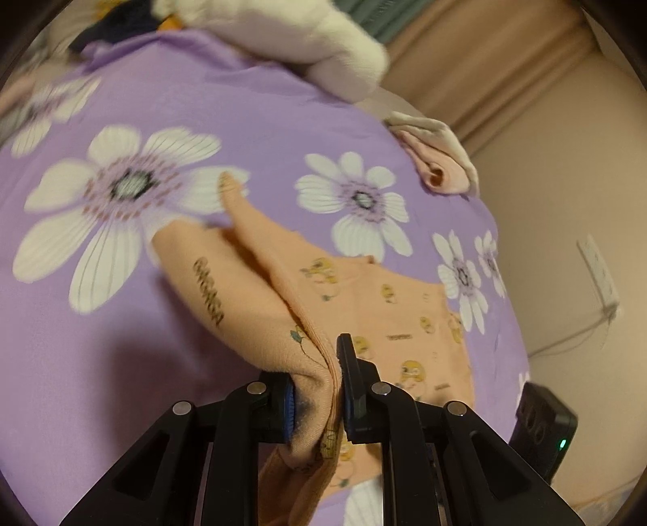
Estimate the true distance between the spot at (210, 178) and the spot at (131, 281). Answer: Roughly 14.5 centimetres.
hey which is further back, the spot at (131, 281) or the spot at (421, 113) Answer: Probably the spot at (421, 113).
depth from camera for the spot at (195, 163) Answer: Somewhere near 23.6 centimetres.
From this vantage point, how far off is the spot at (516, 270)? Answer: Somewhere near 95.4 centimetres.
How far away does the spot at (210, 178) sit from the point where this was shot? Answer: The depth is 23.8 centimetres.
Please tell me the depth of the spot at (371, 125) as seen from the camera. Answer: 47.0 centimetres or so.
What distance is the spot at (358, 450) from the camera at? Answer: I'd estimate 17.1 centimetres.
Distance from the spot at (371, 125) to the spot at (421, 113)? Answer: That's roughly 90.4 centimetres.
